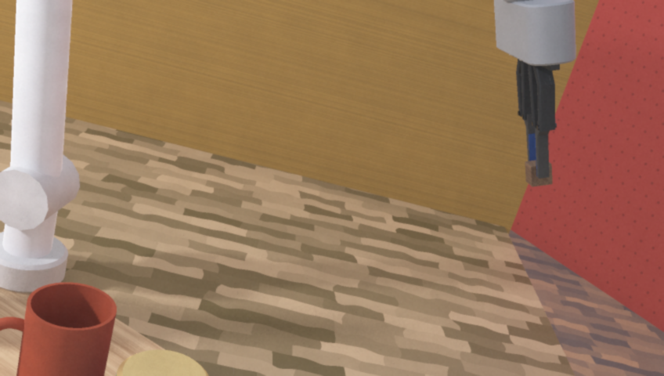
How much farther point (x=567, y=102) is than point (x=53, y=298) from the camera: 266 cm.
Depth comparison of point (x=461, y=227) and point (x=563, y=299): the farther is point (x=563, y=299).
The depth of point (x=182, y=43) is 132 cm.
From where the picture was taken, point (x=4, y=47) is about 133 cm away.
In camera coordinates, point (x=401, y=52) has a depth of 133 cm.
